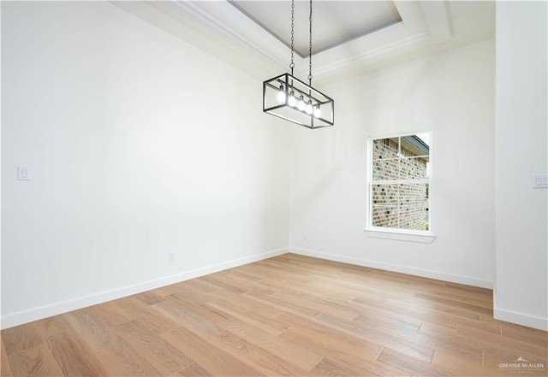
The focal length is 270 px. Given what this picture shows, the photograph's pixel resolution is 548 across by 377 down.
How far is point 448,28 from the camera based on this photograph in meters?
3.10

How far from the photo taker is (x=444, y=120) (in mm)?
3566

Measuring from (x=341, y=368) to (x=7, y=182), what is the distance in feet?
9.52

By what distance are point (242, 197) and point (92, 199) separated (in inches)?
80.6

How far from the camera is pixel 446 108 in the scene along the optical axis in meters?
3.55

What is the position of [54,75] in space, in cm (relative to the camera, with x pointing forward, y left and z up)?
(246, 199, 102)

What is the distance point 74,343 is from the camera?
1998mm

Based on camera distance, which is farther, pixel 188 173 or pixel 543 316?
pixel 188 173

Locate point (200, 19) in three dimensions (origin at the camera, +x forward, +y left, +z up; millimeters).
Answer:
(2979, 803, 1859)

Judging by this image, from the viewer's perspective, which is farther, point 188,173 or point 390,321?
point 188,173

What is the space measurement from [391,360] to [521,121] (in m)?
2.22

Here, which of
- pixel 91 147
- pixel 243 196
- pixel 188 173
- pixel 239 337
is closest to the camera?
pixel 239 337

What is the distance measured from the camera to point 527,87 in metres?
2.29

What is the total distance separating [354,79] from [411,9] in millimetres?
1499

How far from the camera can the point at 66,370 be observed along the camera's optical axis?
5.58 ft

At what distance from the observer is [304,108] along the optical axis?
2.77 meters

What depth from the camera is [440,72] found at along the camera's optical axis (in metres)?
3.62

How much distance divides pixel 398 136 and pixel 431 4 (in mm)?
1670

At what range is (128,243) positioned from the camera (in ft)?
9.66

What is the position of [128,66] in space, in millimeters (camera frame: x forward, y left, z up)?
(2939, 1580, 1325)

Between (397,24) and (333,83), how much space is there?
1.45 meters

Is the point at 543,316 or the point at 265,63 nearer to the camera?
the point at 543,316

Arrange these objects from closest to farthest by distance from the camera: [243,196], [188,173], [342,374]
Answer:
1. [342,374]
2. [188,173]
3. [243,196]
